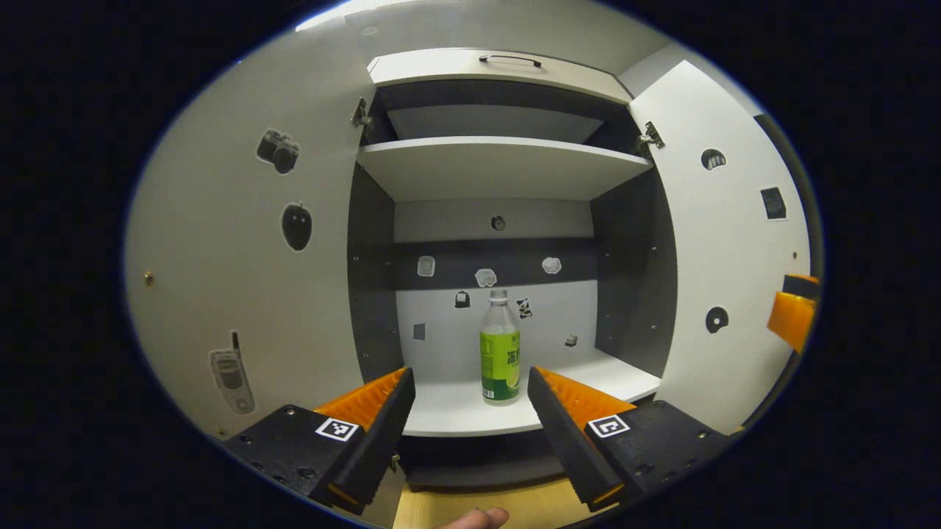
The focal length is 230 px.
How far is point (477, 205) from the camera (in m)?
0.52
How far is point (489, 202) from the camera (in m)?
0.52
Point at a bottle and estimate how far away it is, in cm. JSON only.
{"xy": [501, 329], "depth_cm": 31.5}
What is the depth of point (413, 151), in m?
0.29
